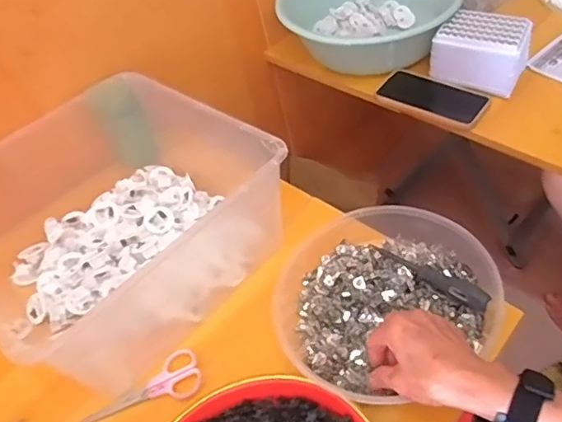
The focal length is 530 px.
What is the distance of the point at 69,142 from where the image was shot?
0.749 meters

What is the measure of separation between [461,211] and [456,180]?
0.268 feet

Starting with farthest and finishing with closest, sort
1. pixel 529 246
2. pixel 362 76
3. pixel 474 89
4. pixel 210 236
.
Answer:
pixel 529 246 > pixel 362 76 > pixel 474 89 > pixel 210 236

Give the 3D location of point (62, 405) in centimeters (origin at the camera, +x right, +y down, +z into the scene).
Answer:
(-21.4, 19.5, 58.7)

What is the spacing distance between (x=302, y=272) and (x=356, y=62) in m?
0.423

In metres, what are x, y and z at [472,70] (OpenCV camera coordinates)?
(0.284, -0.209, 0.745)

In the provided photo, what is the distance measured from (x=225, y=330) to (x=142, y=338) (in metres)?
0.082

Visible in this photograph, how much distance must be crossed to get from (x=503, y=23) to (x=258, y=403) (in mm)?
615

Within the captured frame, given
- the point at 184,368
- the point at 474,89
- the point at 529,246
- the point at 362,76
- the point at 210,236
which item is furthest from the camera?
the point at 529,246

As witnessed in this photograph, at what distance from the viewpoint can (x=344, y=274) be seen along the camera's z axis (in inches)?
22.64

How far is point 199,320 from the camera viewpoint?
0.604 meters

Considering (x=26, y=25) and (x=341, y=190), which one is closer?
(x=26, y=25)

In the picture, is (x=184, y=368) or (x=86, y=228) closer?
(x=184, y=368)

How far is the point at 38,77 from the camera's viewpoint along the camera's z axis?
73.0cm

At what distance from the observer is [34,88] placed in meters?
0.730

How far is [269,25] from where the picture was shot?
95.1cm

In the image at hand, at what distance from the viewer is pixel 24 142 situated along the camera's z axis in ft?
2.345

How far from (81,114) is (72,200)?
4.49 inches

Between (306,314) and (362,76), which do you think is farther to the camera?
(362,76)

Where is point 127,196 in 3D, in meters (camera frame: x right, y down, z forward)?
(-0.193, -0.020, 0.728)

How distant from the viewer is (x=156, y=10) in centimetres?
81.5

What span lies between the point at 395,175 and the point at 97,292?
2.572ft

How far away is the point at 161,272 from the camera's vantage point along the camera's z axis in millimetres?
605
